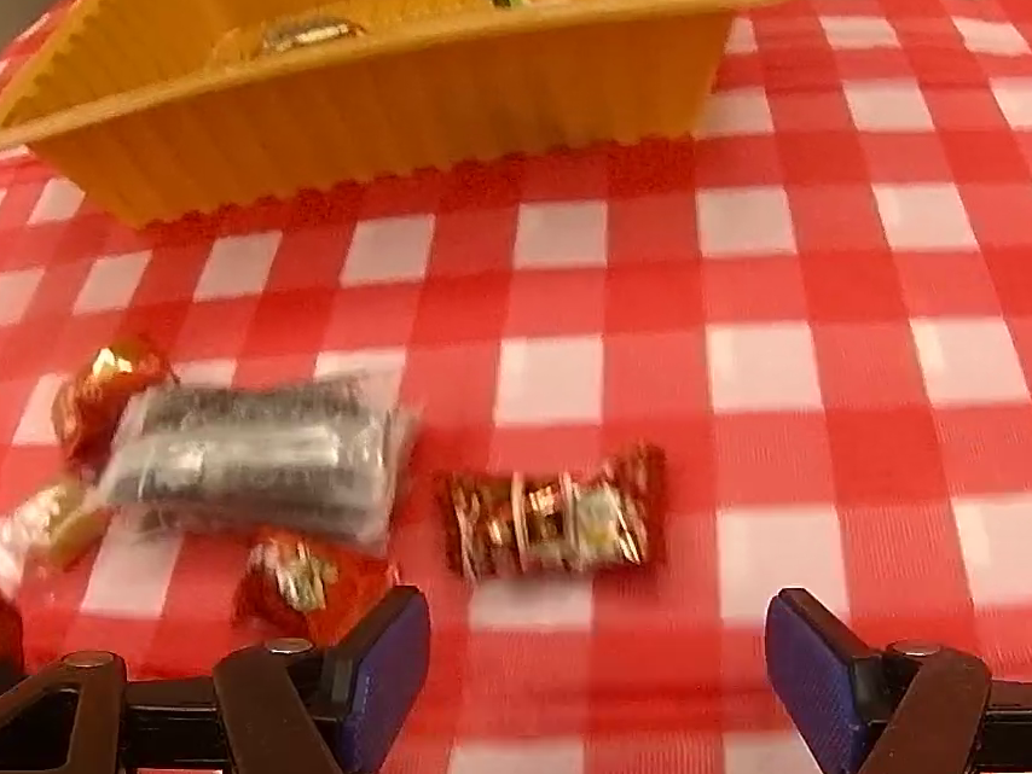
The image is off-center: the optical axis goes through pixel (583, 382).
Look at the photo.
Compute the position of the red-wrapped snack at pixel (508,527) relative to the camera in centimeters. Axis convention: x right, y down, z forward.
[-1.9, 3.0, 19.4]

